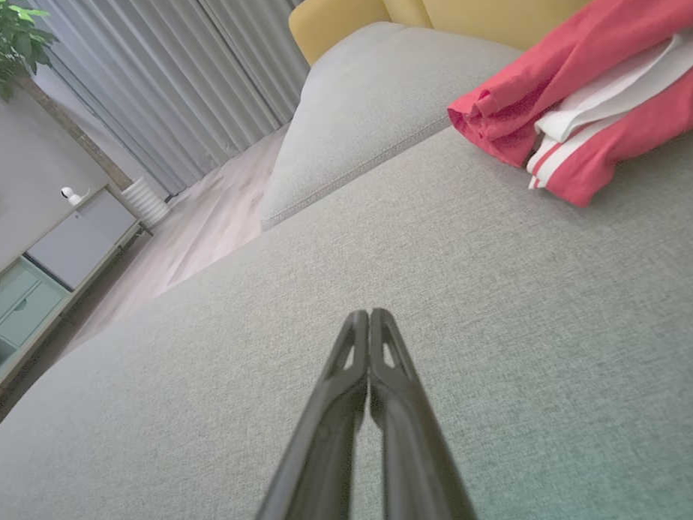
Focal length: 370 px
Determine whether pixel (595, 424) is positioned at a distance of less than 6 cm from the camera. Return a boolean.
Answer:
false
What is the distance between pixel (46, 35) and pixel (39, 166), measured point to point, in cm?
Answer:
92
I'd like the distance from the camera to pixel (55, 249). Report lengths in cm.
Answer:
226
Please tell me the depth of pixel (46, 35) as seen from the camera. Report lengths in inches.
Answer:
107
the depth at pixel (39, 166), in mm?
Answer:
2727
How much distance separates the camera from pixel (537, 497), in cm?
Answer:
12
